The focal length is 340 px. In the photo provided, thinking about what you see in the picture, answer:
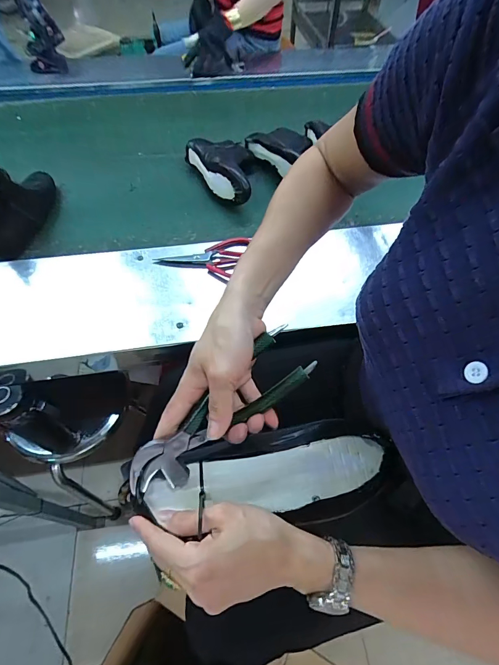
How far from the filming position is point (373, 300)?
0.801 ft

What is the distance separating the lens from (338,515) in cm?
31.2

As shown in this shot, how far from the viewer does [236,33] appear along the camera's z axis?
1100mm

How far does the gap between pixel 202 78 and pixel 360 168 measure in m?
1.02

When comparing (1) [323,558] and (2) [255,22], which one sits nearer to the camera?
(1) [323,558]

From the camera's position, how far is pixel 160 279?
0.63 m

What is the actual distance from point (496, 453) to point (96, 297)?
60.2 cm

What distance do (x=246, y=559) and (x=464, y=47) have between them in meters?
0.34

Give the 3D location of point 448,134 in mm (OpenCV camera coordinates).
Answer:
(117, -116, 201)

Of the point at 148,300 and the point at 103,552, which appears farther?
the point at 103,552

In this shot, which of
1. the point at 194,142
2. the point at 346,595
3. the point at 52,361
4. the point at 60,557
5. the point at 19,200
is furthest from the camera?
the point at 60,557

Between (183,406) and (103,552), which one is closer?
(183,406)

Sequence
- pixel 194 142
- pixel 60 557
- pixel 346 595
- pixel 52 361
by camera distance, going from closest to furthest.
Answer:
pixel 346 595 → pixel 52 361 → pixel 194 142 → pixel 60 557

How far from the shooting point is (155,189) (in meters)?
0.80

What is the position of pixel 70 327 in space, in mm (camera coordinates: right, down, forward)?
(-302, -8, 579)

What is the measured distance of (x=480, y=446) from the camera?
0.647ft

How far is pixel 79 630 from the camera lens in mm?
1021

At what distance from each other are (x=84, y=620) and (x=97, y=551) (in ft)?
0.60

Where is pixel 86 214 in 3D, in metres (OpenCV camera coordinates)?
(-0.372, -0.269, 0.783)

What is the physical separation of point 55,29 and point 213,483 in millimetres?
1375

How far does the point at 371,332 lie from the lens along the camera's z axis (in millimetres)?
254

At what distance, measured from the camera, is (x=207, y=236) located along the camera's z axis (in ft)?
2.41

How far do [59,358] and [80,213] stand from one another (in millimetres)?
411
